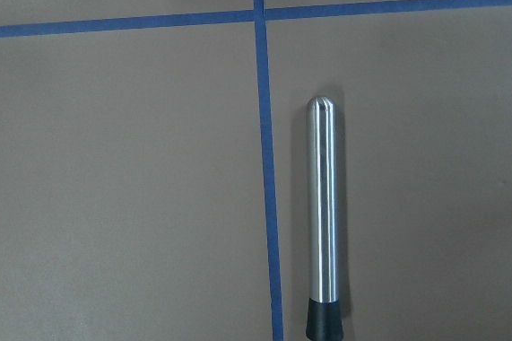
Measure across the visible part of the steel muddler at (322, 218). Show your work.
True span ≈ 2.5 cm
Edges: (309, 218), (338, 218)
Span in pixels = 338 - 309 = 29 px
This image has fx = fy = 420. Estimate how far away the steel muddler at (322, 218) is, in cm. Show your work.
Depth = focal length × true span / span in pixels = 420 × 2.5 / 29 = 36.2 cm
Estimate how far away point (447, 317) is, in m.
0.38
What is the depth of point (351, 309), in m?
0.38
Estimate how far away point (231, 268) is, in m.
0.38
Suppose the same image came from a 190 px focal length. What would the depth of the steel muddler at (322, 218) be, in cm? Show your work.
Depth = focal length × true span / span in pixels = 190 × 2.5 / 29 = 16.4 cm
